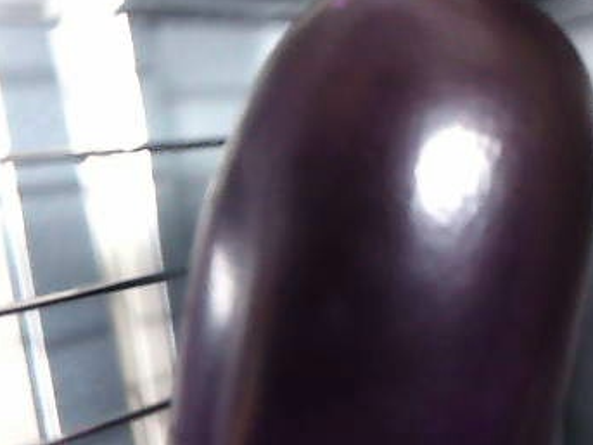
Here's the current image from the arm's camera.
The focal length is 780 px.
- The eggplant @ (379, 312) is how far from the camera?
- ~0.085 m
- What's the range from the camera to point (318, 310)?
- ~0.087 m
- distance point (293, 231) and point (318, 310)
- ~0.009 m
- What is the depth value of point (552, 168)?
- ~0.087 m
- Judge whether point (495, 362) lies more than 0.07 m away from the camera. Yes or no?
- Yes
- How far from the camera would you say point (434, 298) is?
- ~0.084 m
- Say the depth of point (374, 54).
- ~0.087 m
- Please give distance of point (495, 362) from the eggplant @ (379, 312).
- ~0.015 m
